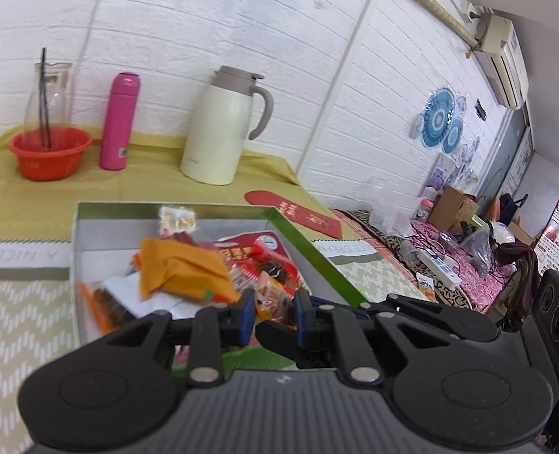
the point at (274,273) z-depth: 29.2cm
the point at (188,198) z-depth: 49.4cm
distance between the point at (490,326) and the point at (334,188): 86.3cm
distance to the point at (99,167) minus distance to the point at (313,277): 12.1cm
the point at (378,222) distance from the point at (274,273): 74.4cm
